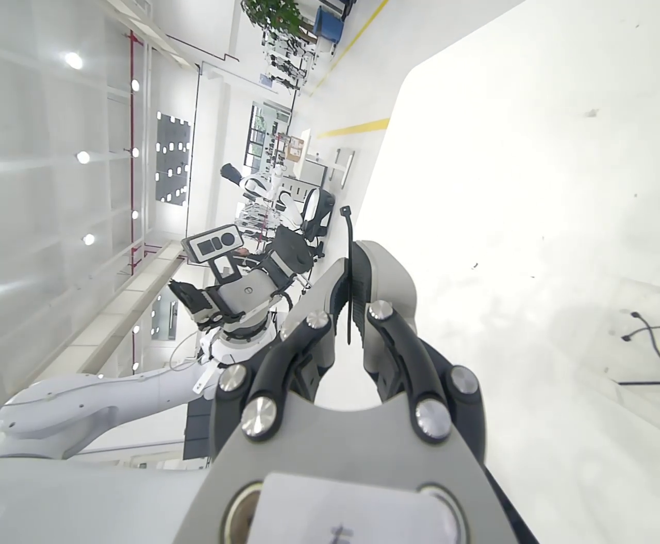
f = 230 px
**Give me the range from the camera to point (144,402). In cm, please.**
44.8 cm

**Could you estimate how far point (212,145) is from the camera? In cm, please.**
665.5 cm

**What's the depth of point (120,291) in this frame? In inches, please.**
220.0 in

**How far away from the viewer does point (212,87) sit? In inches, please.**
249.6 in

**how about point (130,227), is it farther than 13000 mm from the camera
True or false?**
False

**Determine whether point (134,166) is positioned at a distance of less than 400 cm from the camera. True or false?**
False

